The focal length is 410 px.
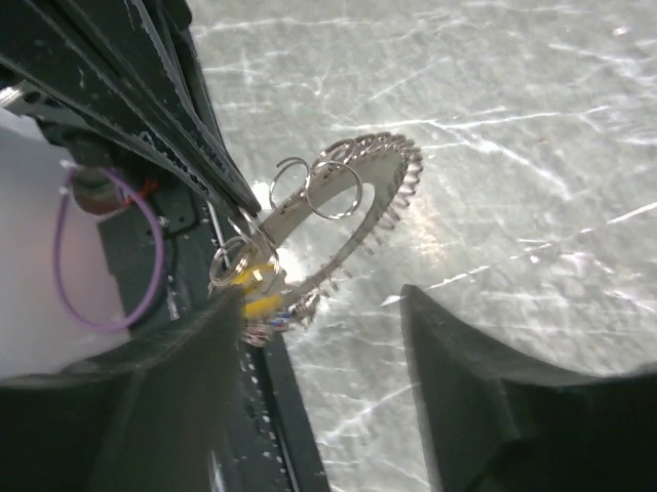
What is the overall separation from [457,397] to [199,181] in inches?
3.94

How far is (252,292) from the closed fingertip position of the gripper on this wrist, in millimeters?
29

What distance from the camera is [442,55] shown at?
0.436 m

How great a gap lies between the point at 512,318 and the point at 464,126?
0.652ft

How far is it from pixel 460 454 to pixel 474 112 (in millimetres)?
400

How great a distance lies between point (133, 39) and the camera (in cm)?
10.8

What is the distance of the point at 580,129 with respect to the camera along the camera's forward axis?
399mm

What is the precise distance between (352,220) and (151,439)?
0.347 m

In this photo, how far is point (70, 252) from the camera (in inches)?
17.83

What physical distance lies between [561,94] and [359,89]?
208mm

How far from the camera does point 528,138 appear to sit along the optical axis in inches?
15.96

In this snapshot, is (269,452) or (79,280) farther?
(79,280)

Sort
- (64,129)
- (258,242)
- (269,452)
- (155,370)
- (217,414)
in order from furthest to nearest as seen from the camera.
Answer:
(269,452), (64,129), (258,242), (217,414), (155,370)

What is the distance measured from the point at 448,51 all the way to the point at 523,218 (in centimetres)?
20.0

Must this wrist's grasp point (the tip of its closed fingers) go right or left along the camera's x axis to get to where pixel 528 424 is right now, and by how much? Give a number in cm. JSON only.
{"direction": "right", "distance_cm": 3.1}

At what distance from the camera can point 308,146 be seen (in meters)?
0.440

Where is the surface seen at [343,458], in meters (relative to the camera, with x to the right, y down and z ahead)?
(0.007, 0.200, 0.374)

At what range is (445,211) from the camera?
0.404m

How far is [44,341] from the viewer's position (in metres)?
0.438

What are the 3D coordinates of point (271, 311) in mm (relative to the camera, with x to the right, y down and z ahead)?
(-26, 27, 163)

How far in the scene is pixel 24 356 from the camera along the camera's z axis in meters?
0.438

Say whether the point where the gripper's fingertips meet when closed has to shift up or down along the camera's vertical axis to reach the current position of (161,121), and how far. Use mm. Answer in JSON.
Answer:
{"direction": "up", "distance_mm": 55}

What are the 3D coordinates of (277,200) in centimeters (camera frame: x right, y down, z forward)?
(-6.3, -4.7, 43.3)

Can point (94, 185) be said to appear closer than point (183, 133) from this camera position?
No

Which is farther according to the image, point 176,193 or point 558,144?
point 176,193

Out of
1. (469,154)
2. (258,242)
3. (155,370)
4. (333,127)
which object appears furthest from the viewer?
(333,127)

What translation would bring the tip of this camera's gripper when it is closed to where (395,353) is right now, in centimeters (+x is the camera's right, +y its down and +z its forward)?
(6.2, 8.6, 23.6)
